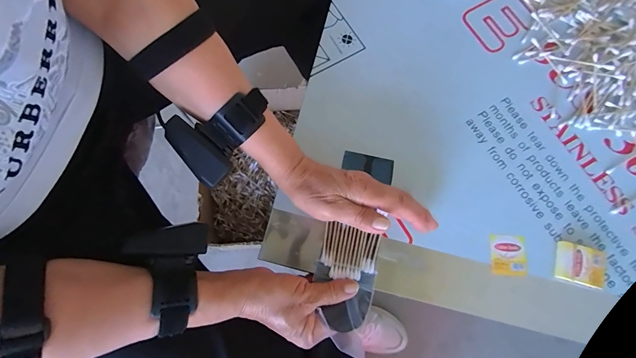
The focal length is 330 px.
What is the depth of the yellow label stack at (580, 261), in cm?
35.9
